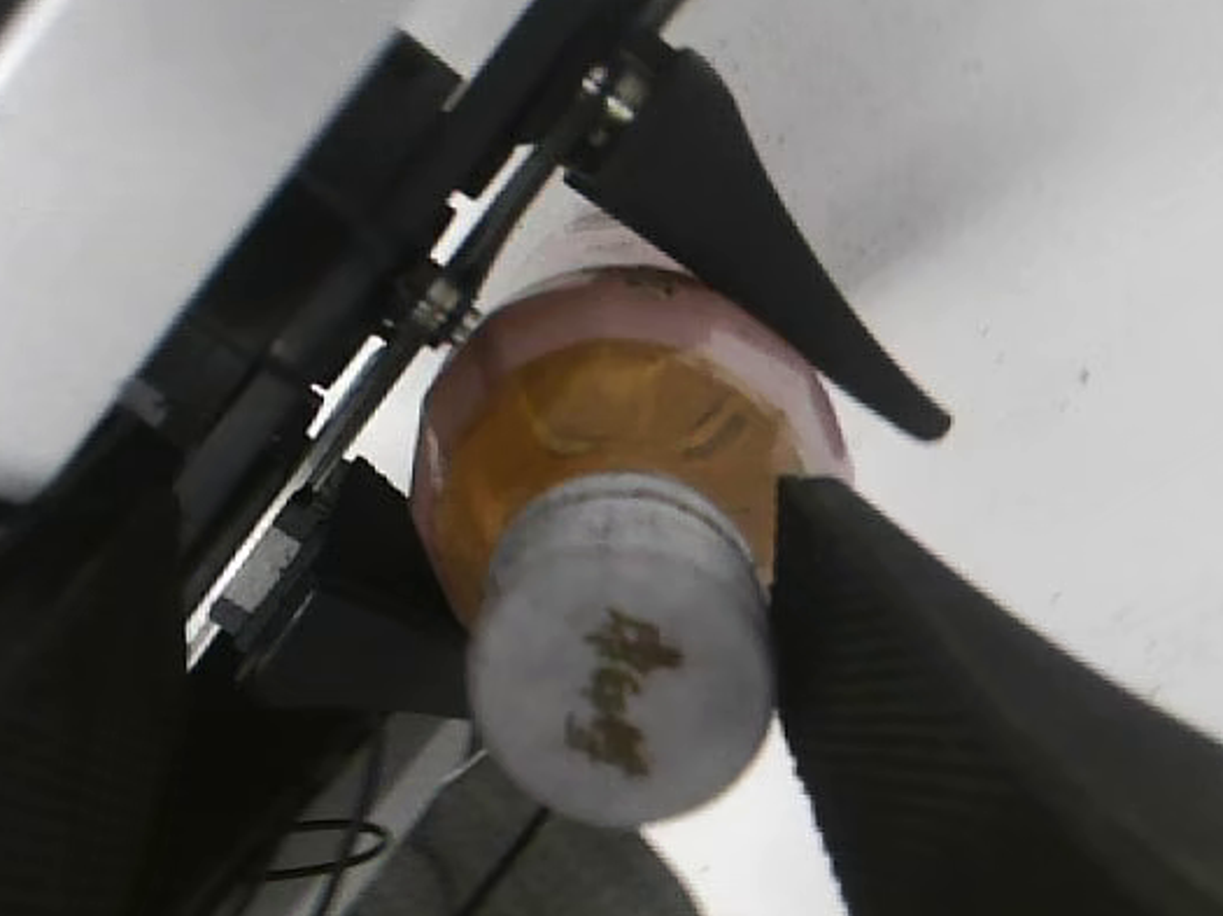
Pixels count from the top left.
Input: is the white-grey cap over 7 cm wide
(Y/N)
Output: N
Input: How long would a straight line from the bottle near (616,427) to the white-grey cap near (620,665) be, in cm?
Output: 3.8 cm
